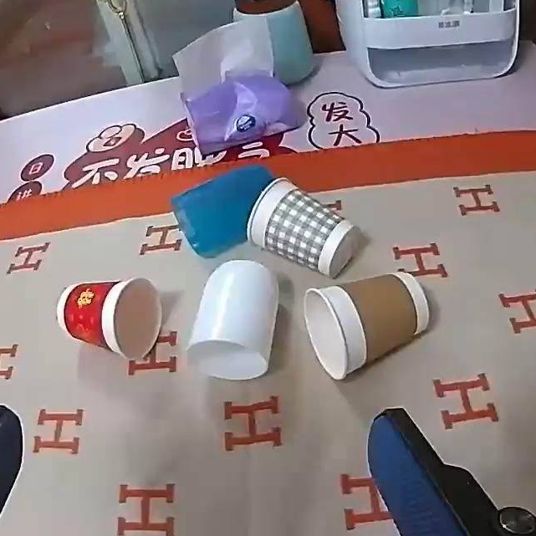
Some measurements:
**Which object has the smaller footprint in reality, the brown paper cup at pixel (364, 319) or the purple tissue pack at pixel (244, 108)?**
brown paper cup

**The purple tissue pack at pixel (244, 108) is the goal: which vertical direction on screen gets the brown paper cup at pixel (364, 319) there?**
up

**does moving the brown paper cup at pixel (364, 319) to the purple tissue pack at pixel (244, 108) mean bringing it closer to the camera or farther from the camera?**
farther

